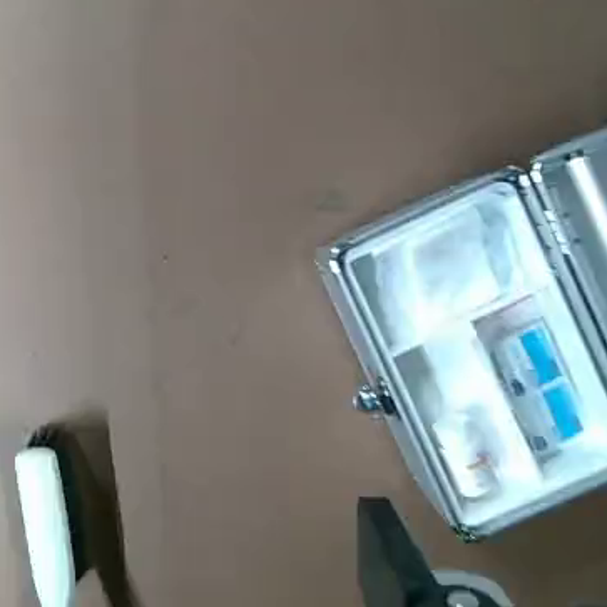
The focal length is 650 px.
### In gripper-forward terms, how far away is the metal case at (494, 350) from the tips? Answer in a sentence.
Along where the gripper points, the separation between its tips and the metal case at (494, 350) is 35.1 centimetres.

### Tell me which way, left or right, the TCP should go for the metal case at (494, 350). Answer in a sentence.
To center on the metal case at (494, 350), the arm must translate right.

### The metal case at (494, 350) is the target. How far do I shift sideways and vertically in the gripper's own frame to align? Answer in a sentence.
To center the metal case at (494, 350) on the tool axis, the gripper moves 23.0 centimetres to the right and 4.3 centimetres down.

